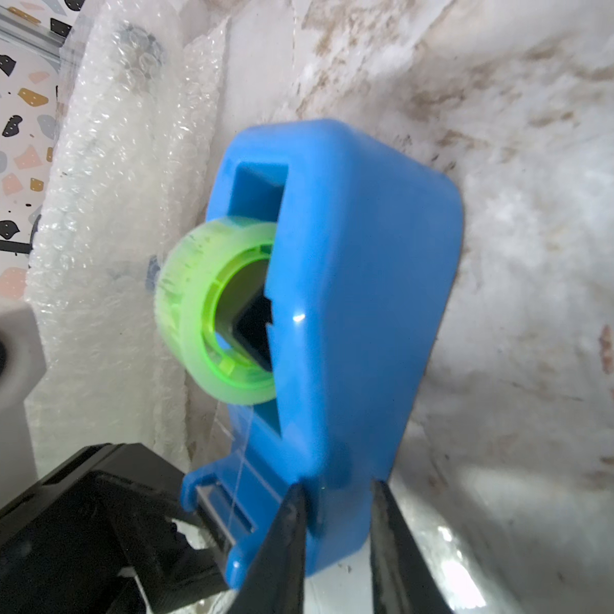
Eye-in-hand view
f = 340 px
fingertip plane to the bubble wrap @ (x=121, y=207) ... 12.6 centimetres
hand lateral shift for the bubble wrap ... left 11.9 centimetres
